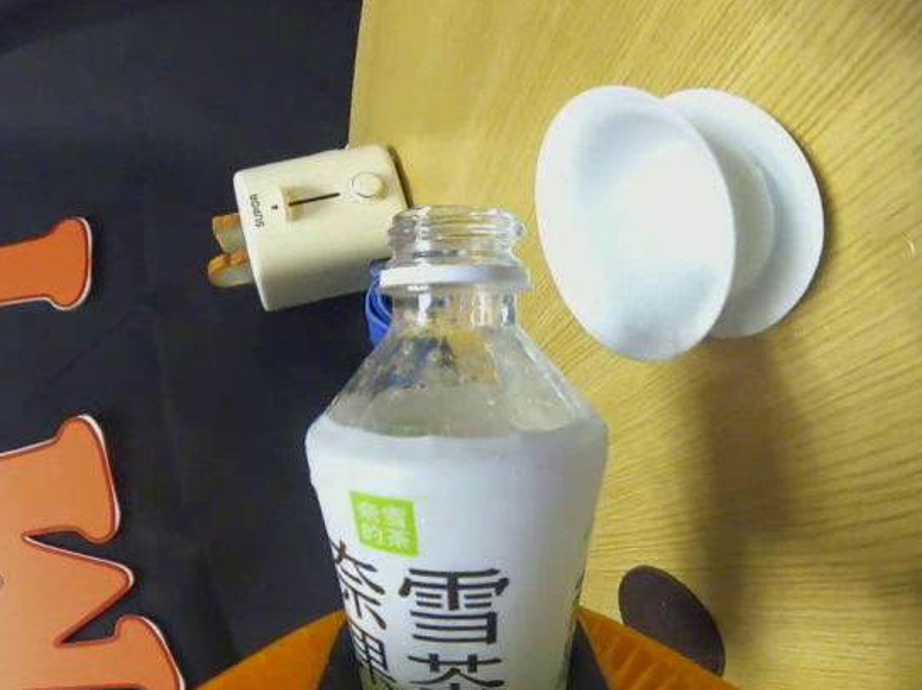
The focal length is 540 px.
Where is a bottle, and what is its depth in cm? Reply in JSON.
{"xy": [459, 433], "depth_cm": 8.7}
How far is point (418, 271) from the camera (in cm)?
10.0
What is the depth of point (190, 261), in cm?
64.3
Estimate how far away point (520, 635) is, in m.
0.095
